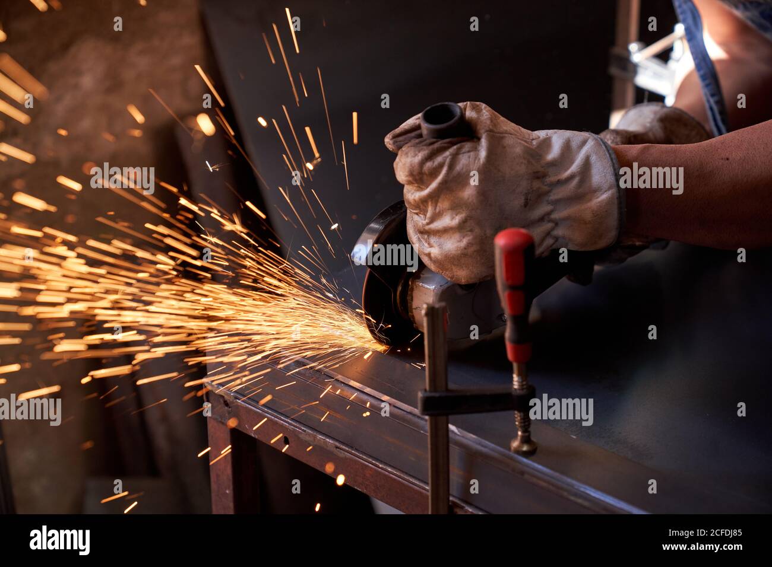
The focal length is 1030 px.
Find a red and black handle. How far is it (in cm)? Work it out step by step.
Pixel: (515, 289)
Edge pixels: (512, 228), (519, 362)
Apparent size = sqrt((519 - 512)**2 + (362 - 228)**2) = 134 px
Actual size ~ 9.6 cm
Depth = focal length * actual size / apparent size = 1030 * 9.6 / 134 = 73.8 cm
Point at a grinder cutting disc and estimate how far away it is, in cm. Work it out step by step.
Pixel: (385, 279)
Edge pixels: (383, 210), (390, 344)
Apparent size = sqrt((390 - 383)**2 + (344 - 210)**2) = 134 px
Actual size ~ 11.8 cm
Depth = focal length * actual size / apparent size = 1030 * 11.8 / 134 = 90.7 cm
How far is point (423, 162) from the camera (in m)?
0.821
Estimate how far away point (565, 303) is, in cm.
106.5
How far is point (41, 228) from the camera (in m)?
1.173
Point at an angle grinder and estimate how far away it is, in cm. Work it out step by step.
Pixel: (432, 287)
Edge pixels: (421, 114), (455, 348)
Apparent size = sqrt((455 - 421)**2 + (348 - 114)**2) = 236 px
Actual size ~ 20.7 cm
Depth = focal length * actual size / apparent size = 1030 * 20.7 / 236 = 90.3 cm
